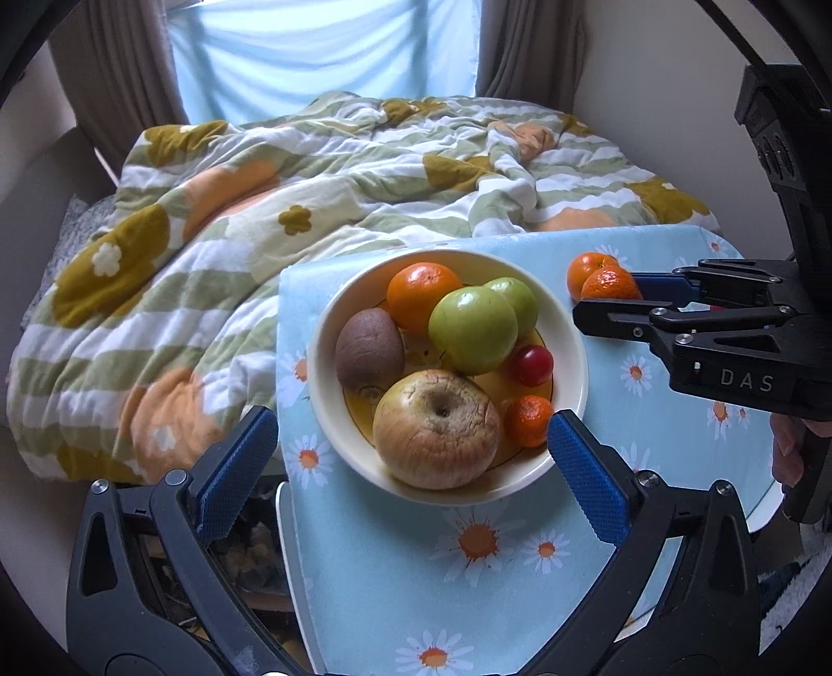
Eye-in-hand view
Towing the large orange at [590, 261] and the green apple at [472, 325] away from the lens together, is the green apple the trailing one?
yes
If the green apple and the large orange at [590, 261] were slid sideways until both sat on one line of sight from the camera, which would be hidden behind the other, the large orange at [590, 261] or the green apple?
the large orange
